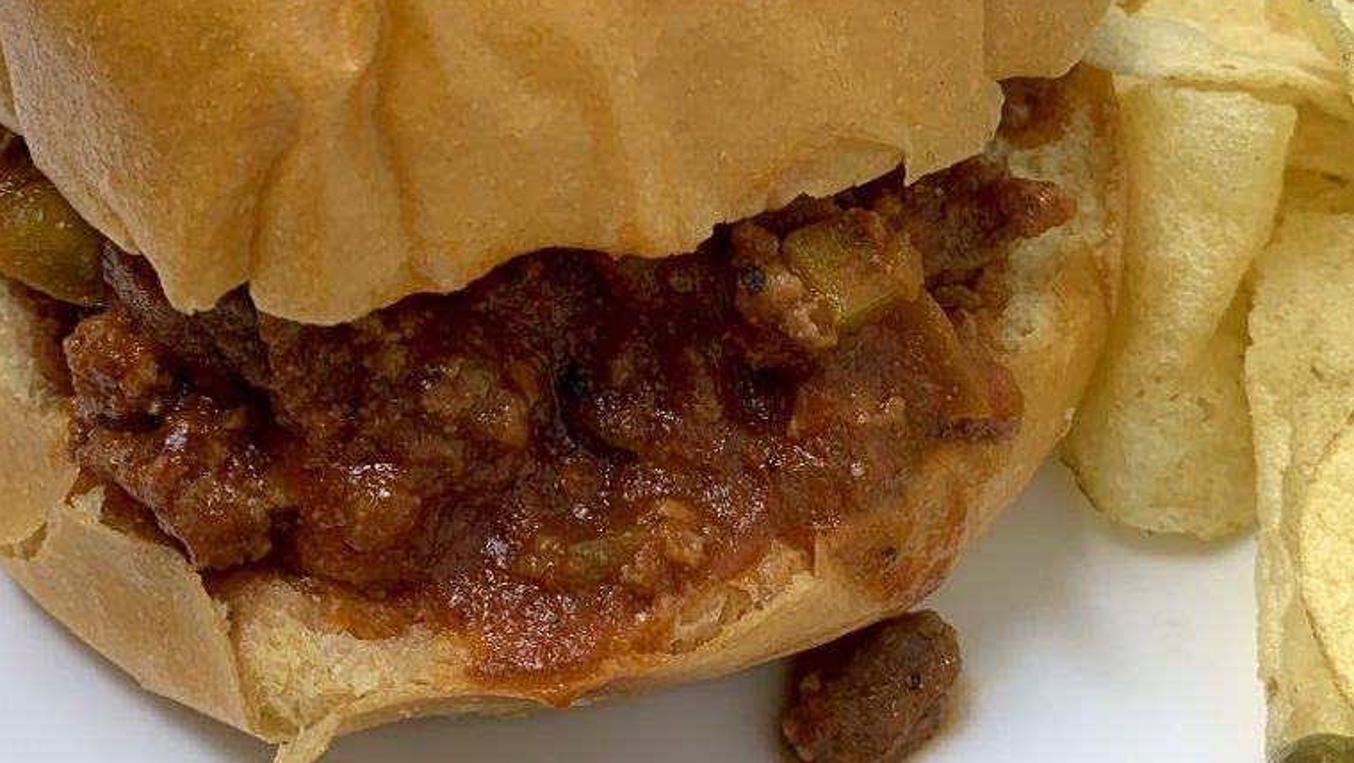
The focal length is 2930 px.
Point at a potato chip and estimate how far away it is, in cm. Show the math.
Location: (1182, 314)
Opposite edges: (1155, 530), (1210, 91)
Apparent size = √((1210 - 1155)² + (530 - 91)²) = 442 px
Real size ≈ 4.1 cm
Depth = focal length × real size / apparent size = 2930 × 4.1 / 442 = 27.2 cm
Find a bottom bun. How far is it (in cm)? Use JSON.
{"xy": [424, 671], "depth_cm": 23.8}
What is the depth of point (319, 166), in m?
0.223
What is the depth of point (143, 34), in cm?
22.5
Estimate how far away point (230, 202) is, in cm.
22.4
